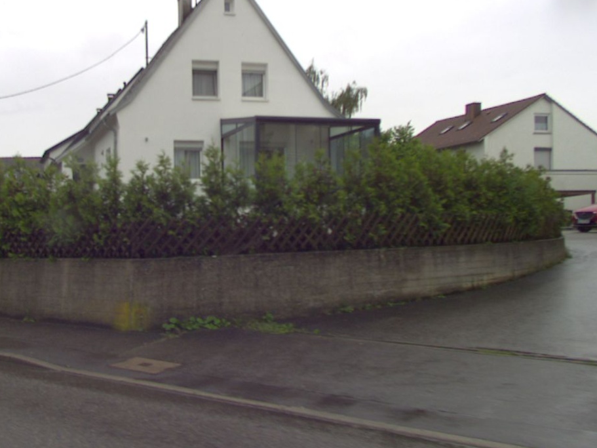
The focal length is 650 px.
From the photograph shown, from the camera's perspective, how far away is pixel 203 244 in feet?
32.4

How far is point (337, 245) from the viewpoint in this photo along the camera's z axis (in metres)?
10.9

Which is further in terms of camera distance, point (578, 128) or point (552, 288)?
point (578, 128)

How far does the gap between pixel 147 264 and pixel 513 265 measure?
776cm

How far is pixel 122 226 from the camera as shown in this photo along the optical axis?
978 centimetres

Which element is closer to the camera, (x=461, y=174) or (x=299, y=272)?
(x=299, y=272)

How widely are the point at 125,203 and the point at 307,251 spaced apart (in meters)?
3.02

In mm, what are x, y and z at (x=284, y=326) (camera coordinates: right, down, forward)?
(-230, 1524, 10117)

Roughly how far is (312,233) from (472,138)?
41904 millimetres

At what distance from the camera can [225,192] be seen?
33.5ft

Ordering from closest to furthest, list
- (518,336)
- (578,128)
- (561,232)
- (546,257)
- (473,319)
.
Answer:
(518,336) → (473,319) → (546,257) → (561,232) → (578,128)

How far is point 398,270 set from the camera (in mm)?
11549

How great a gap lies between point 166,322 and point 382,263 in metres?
3.86

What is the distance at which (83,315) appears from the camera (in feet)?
31.9

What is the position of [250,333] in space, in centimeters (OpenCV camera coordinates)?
(-71, 154, 952)

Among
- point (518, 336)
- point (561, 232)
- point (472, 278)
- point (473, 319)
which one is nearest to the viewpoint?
point (518, 336)

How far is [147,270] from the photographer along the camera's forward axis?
30.9 ft

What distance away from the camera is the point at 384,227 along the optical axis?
11509mm

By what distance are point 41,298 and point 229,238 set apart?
3318 millimetres

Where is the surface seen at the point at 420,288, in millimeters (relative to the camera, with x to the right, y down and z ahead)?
(2013, 1078, 11815)

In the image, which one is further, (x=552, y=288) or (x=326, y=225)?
(x=552, y=288)

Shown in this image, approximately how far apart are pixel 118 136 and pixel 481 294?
12.5m

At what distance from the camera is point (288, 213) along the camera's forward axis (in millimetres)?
10516
